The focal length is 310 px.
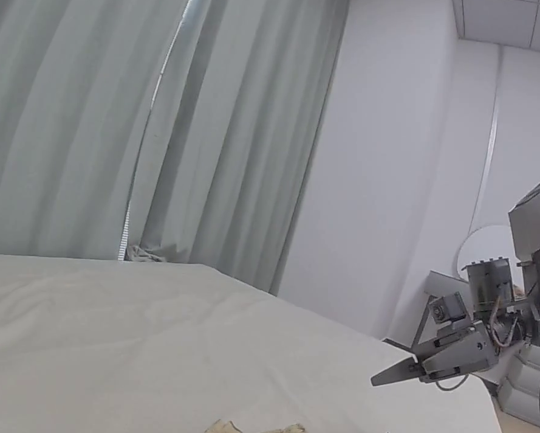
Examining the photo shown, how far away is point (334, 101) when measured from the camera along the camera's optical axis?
7.946 ft

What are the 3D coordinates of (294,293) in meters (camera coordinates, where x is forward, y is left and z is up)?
(2.304, -0.187, -0.563)

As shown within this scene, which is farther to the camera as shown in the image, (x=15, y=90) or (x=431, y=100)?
(x=431, y=100)

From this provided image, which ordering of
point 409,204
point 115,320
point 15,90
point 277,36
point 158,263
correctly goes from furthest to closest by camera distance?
1. point 409,204
2. point 277,36
3. point 158,263
4. point 15,90
5. point 115,320

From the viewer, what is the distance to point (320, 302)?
2.22m

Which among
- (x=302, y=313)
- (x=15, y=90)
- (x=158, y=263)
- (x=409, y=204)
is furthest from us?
(x=409, y=204)

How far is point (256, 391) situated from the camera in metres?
0.50

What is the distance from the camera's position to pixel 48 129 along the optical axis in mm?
943

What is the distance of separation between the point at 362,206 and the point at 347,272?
0.47 m

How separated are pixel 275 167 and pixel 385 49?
4.356 feet

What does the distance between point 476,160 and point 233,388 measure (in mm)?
2812

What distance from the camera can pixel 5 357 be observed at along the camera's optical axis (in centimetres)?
33.7

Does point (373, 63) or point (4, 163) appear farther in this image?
point (373, 63)

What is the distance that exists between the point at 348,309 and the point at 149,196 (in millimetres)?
1536

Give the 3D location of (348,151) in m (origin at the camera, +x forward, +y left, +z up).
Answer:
(2.322, -0.573, 0.483)

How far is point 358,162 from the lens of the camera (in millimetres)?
2287

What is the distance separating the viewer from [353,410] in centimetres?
51.8

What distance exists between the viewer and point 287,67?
6.373ft

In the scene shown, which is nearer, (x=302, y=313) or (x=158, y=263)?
(x=302, y=313)

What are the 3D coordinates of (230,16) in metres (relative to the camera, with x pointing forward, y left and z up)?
(1.469, 0.168, 0.998)

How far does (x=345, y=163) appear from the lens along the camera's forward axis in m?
2.32

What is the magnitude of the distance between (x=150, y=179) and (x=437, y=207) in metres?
2.28

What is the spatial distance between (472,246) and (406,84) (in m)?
1.34
